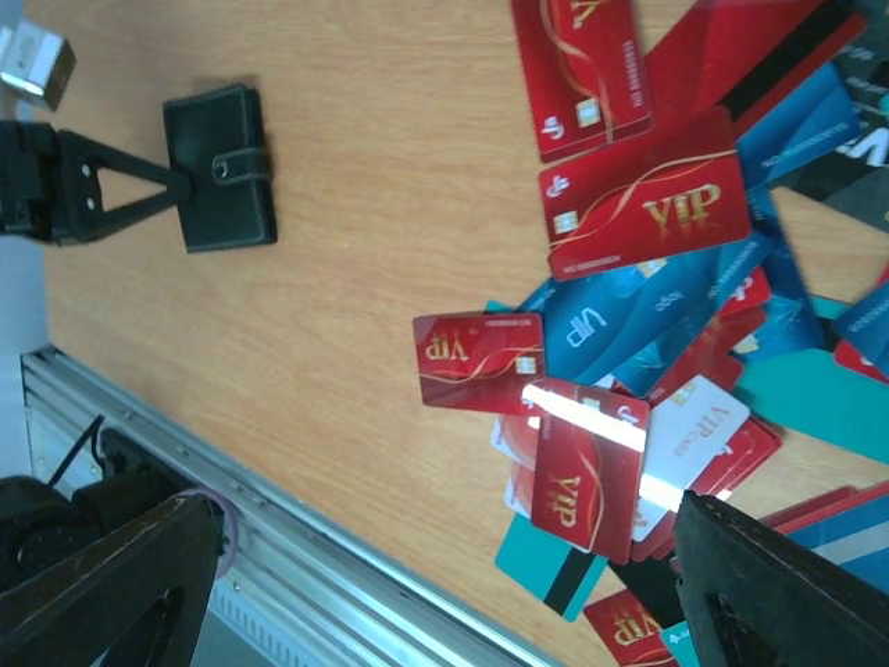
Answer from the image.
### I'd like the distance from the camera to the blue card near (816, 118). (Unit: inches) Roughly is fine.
Somewhere near 8 inches.

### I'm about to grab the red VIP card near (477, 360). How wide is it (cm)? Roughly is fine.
It's about 5 centimeters across.

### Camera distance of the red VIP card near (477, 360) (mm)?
Roughly 299 millimeters.

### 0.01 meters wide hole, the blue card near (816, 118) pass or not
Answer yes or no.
no

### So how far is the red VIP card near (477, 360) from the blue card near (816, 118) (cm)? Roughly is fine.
18 centimeters or so.

